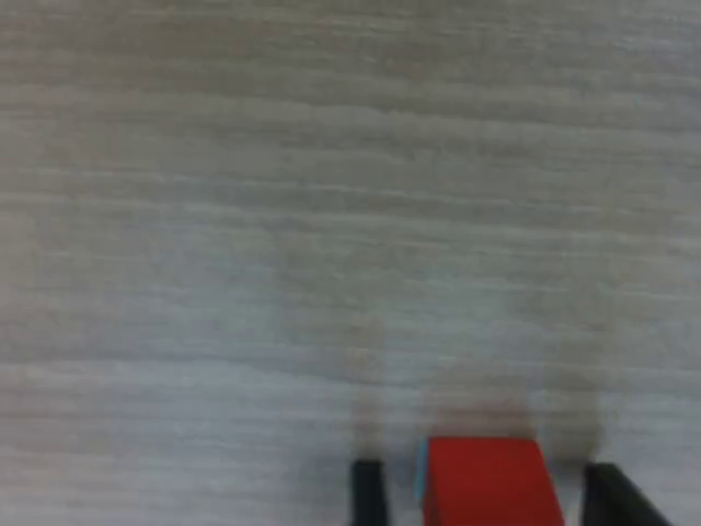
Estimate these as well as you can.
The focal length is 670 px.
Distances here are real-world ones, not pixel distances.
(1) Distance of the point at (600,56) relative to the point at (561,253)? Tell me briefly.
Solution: approx 3.9 centimetres
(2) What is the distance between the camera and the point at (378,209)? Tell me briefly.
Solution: About 13.2 centimetres from the camera.
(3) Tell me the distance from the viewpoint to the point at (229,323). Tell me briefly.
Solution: It's about 14.6 centimetres away.
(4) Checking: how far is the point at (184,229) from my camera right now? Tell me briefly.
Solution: Roughly 13.5 centimetres.
